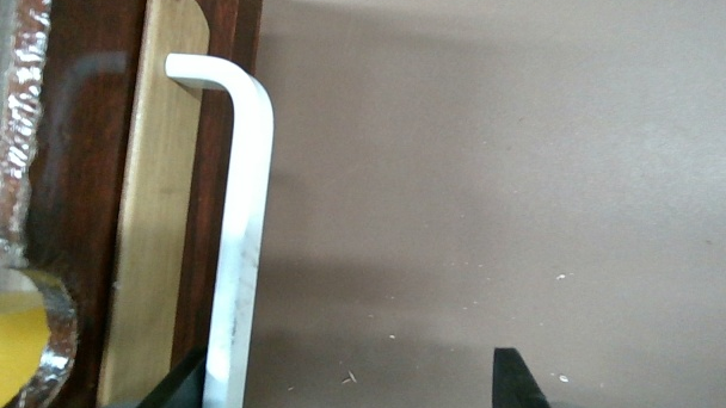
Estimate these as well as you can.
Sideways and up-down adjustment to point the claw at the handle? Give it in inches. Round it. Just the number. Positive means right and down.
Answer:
-2, -4
